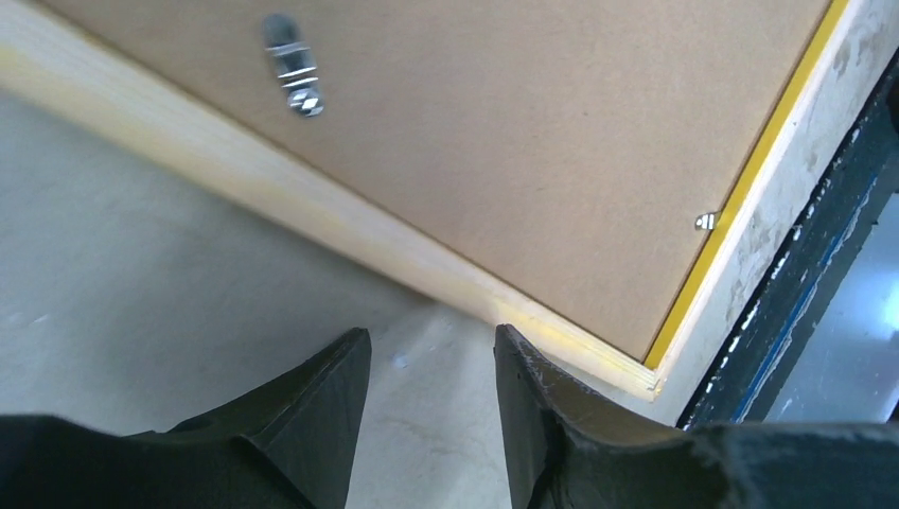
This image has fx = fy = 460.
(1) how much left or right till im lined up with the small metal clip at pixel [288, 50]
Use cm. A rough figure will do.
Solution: Best guess: 3 centimeters to the left.
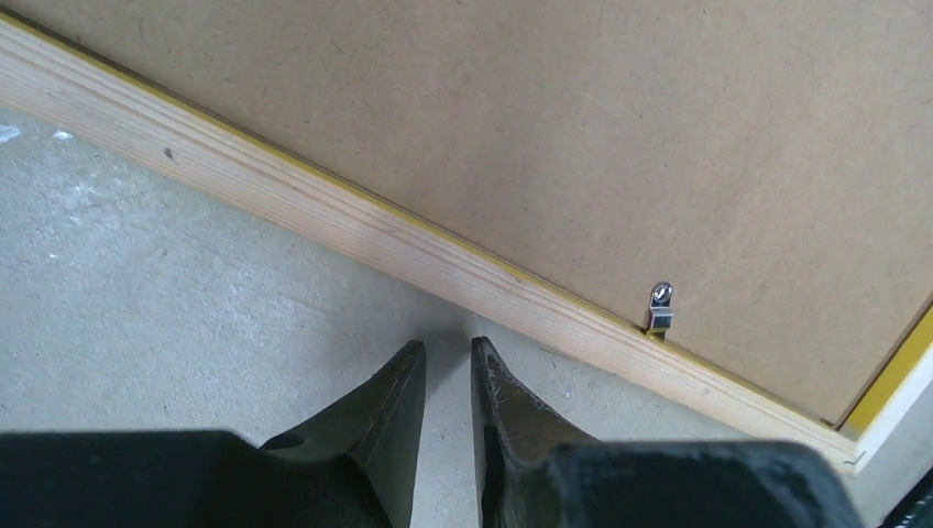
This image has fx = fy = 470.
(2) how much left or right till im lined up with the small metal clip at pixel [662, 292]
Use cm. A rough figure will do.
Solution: Best guess: 7 centimeters to the right.
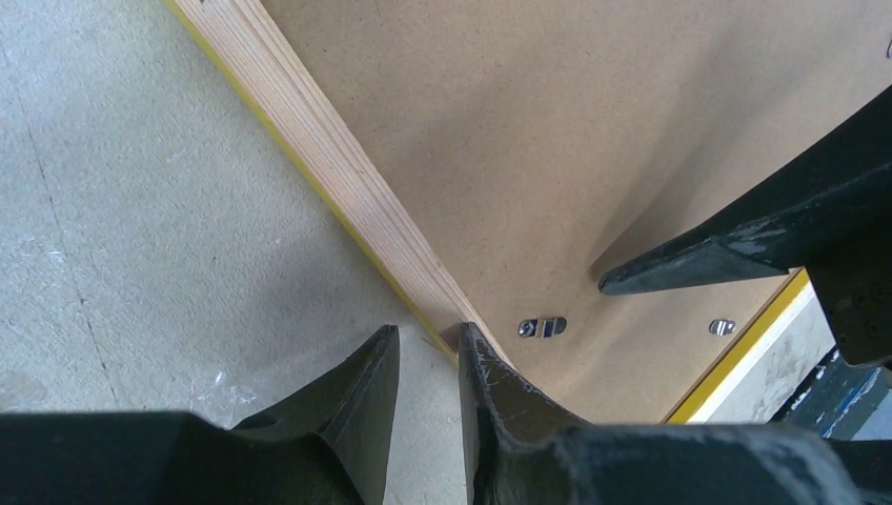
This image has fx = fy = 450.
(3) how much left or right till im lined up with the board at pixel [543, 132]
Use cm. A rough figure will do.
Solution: Best guess: 4 centimeters to the right.
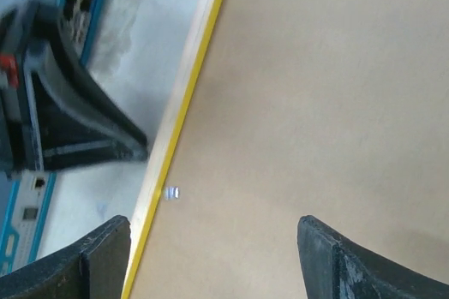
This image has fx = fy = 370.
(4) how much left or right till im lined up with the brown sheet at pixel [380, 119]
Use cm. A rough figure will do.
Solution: Best guess: 9 centimeters to the right.
